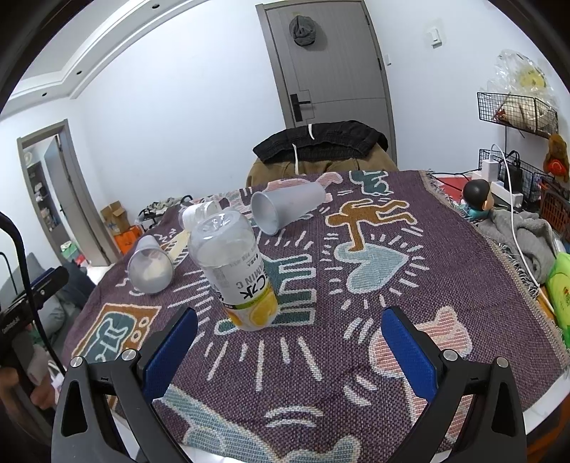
Input: Does the bottle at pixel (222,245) have a width above 20mm?
Output: Yes
Input: To reach the bottle, which is stationary, would the figurine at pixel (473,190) move closer to the camera or farther from the camera?
Output: Closer
Input: Relative to the labelled cup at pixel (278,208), tell me if the figurine is right or left in the image.
Output: Right
